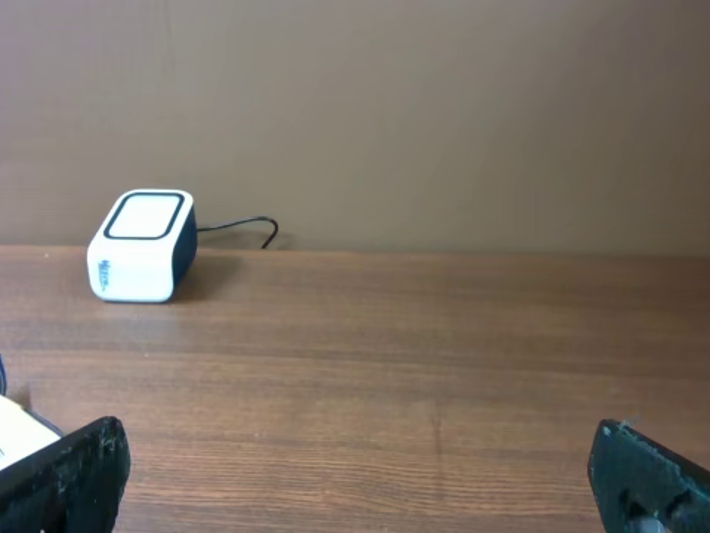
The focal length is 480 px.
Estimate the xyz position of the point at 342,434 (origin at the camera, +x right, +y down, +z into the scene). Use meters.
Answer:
(-0.009, 0.119, 0.341)

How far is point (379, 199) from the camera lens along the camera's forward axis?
61.4 cm

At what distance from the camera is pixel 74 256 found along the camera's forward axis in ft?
1.978

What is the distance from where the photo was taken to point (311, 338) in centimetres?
44.7

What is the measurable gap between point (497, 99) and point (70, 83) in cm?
50.5

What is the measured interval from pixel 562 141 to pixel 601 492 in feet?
1.842

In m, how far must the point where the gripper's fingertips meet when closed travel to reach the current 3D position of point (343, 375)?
0.311

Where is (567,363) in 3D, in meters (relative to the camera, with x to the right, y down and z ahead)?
(0.185, 0.084, 0.415)

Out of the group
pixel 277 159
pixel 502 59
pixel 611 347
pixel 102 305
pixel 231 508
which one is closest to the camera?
pixel 231 508

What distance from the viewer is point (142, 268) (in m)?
0.483

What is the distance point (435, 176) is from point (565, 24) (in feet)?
0.712

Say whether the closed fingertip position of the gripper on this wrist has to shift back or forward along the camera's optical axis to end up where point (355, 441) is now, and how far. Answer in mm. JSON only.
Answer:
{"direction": "forward", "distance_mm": 240}

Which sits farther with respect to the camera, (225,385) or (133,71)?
(133,71)

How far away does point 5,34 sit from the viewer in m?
0.545

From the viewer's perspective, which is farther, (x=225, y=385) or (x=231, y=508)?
(x=225, y=385)

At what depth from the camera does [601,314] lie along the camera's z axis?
0.489 metres

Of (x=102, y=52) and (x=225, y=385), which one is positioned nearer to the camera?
(x=225, y=385)

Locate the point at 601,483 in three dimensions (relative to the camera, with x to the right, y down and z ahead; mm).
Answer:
(47, 41, 90)

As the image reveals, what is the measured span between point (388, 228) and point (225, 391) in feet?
1.066

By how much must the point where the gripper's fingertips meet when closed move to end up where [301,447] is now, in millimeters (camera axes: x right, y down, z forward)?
(-38, 90, 235)

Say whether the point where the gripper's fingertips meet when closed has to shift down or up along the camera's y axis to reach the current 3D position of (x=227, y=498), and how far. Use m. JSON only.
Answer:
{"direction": "down", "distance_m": 0.107}

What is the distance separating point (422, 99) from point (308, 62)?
13.8cm

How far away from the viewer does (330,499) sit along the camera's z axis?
0.963 ft

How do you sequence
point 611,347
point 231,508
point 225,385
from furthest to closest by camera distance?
point 611,347 > point 225,385 > point 231,508

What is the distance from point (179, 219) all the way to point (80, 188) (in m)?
0.204

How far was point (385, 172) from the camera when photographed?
59.9 centimetres

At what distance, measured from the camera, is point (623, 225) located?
2.024 ft
